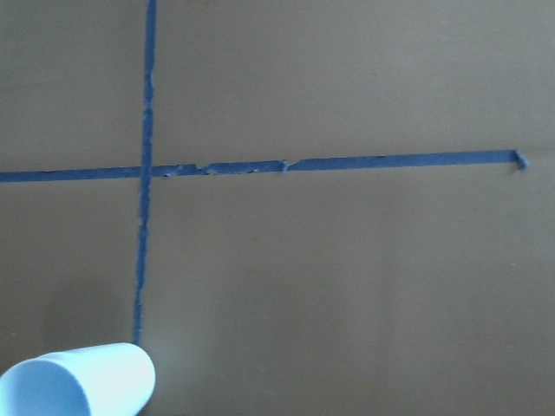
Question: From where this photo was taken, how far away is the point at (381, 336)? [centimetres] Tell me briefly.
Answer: 31.3 cm or so.

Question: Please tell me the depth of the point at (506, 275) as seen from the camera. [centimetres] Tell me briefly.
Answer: Roughly 30.4 cm from the viewpoint.

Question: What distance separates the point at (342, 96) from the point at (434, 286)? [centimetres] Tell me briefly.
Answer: Around 17.1 cm.

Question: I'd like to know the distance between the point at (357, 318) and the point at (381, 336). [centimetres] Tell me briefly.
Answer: Straight line: 2.3 cm.

